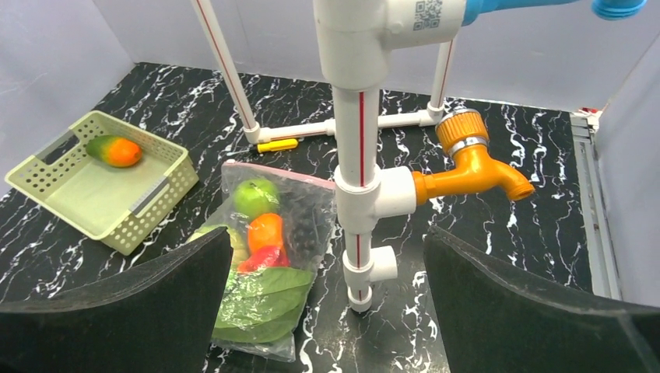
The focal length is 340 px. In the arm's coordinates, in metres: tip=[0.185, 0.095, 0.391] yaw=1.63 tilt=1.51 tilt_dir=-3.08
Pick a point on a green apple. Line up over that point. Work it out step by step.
Green apple: pixel (255, 196)
Where the gripper would land: (356, 371)
Offset right in the image ≈ -0.148 m
Offset up in the image ≈ 0.250 m
Image right, in the arm's axes = (cos(yaw), sin(yaw)) = (cos(1.63), sin(1.63)) = (-0.059, 0.998)
Image up, in the arm's axes = (-sin(yaw), cos(yaw)) = (-0.998, -0.059)
Move = offset right * image right + offset up * image up = -0.148 * (-0.059, 0.998) + 0.250 * (-0.998, -0.059) = (-0.241, -0.162) m
New position = tip + move = (0.185, 0.095) + (-0.241, -0.162) = (-0.056, -0.067) m
Distance to move = sqrt((-0.241)^2 + (-0.162)^2) = 0.290 m
Lined up before the move (within 0.02 m)? 0.290 >= 0.02, so no
